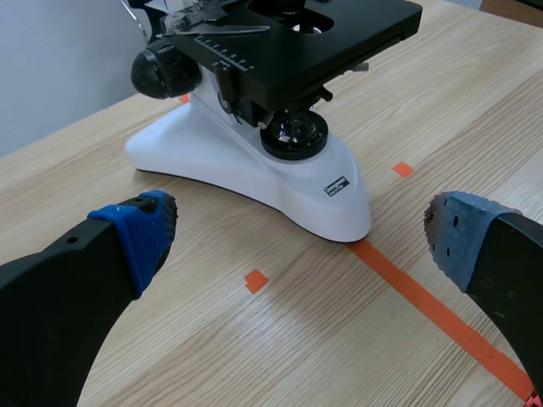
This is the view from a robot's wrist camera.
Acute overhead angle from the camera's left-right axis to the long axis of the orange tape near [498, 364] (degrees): 52°
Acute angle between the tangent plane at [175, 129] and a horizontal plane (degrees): 22°
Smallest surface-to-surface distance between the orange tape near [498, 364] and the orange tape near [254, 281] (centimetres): 8.6 centimeters
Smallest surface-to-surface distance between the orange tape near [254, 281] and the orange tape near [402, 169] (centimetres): 19.6 centimeters
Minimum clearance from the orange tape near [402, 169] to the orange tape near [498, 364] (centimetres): 10.2 centimeters
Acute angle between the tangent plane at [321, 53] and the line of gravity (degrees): 86°
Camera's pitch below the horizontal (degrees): 51°
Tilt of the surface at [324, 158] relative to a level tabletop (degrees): 39°
